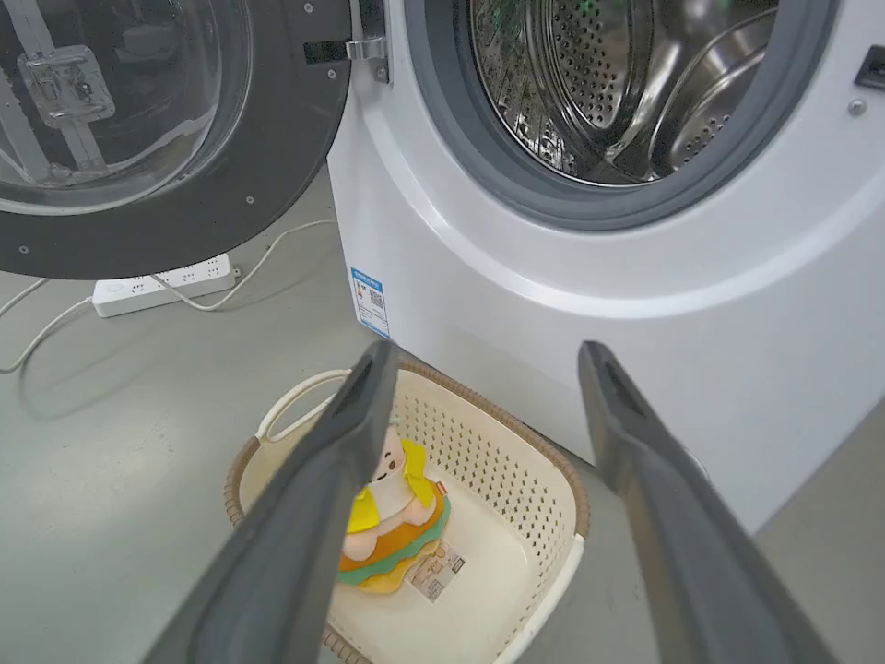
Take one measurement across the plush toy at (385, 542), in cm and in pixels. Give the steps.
Real size ≈ 13.8 cm
Opposite edges: (364, 589), (426, 457)
Size in pixels = √((426 − 364)² + (589 − 457)²) = 146 px
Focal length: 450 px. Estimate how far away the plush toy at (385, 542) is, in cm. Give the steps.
Depth = focal length × real size / size in pixels = 450 × 13.8 / 146 = 42.5 cm
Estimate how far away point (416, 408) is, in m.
0.53
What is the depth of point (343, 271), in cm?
91.5
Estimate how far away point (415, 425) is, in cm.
55.2
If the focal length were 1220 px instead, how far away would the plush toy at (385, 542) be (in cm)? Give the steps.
Depth = focal length × real size / size in pixels = 1220 × 13.8 / 146 = 115.3 cm
